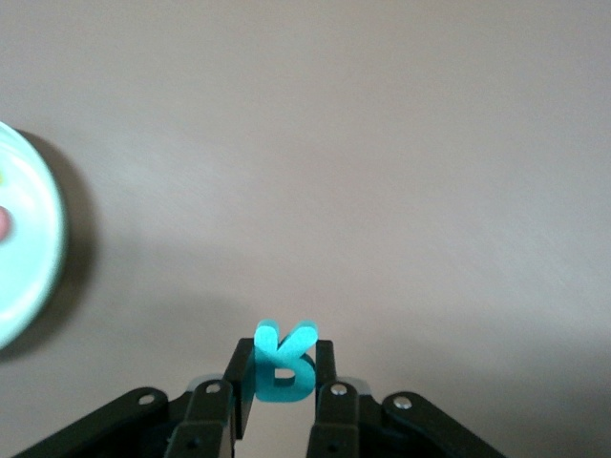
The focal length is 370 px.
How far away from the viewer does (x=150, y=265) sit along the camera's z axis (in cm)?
29.3

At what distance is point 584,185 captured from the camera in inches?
10.88

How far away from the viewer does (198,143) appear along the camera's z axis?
0.30 meters

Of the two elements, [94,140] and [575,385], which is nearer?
[575,385]

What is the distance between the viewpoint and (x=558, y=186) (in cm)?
27.7

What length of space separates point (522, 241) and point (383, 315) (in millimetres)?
119

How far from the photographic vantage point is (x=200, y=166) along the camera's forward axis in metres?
0.30

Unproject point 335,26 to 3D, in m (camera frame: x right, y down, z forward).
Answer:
(0.022, -0.167, 0.296)

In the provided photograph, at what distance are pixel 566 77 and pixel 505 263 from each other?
15.1cm

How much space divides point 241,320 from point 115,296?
0.10 metres

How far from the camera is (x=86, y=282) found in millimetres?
296

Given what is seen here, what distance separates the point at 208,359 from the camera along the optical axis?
286 millimetres

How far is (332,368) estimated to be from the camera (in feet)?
0.44

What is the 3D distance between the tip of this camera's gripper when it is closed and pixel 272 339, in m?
0.02

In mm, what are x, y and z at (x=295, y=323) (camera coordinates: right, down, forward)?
(-10, 70, 284)

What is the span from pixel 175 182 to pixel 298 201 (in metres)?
0.10

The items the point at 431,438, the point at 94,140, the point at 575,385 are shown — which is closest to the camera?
the point at 431,438

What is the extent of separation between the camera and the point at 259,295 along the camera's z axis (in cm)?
28.7

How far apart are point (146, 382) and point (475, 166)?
30.6 centimetres

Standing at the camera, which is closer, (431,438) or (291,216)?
(431,438)

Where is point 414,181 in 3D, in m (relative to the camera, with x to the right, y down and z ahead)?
(0.082, -0.040, 0.284)

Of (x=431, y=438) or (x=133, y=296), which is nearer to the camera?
(x=431, y=438)

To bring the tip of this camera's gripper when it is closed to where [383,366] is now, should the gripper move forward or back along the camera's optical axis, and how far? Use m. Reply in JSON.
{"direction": "forward", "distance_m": 0.114}

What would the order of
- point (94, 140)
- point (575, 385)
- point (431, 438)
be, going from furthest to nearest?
point (94, 140) > point (575, 385) > point (431, 438)

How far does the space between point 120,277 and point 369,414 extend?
24.9cm

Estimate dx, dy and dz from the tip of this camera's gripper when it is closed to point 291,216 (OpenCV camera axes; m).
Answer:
(-0.003, -0.075, 0.125)

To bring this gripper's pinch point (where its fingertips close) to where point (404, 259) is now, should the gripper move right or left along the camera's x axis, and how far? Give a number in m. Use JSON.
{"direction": "right", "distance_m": 0.083}
